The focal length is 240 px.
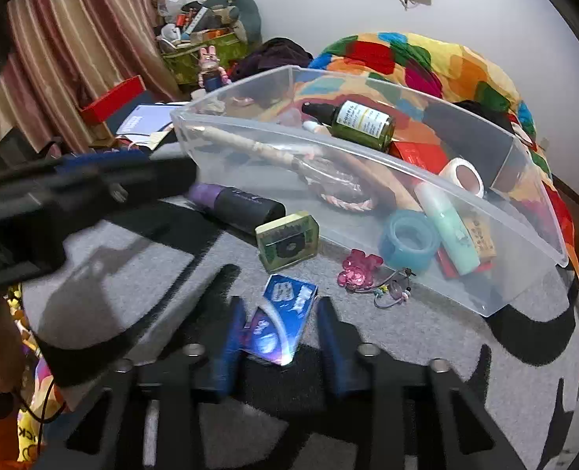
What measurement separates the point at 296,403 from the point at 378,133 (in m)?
0.202

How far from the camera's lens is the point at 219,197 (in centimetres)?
15.8

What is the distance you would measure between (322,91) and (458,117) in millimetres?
143

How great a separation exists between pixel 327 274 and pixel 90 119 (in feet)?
3.795

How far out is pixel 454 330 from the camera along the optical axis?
111mm

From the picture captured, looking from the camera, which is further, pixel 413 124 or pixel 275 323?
pixel 413 124

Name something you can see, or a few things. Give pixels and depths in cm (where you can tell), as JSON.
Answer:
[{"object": "green bottle", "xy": [362, 123], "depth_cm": 19.0}, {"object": "beaded hair tie", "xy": [395, 290]}, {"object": "clear plastic bin", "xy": [497, 281]}, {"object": "pink bear clip", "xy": [360, 268], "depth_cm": 13.9}, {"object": "green tin", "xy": [289, 239], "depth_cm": 13.9}, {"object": "blue packet", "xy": [283, 317], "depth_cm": 11.8}]

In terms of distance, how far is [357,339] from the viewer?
0.086 metres

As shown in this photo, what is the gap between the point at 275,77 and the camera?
0.696 feet

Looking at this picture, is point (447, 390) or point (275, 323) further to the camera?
point (275, 323)

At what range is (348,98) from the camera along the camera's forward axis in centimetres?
21.8

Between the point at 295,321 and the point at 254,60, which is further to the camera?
the point at 254,60

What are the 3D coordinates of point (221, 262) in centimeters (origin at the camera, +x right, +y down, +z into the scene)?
(-4.3, 1.7, 14.9)

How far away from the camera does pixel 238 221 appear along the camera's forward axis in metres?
0.149

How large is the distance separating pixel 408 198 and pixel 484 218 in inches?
1.45

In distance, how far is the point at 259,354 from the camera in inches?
4.16

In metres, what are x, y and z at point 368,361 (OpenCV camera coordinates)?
(0.027, 0.042, 0.071)

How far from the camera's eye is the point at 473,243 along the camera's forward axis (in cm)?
8.9
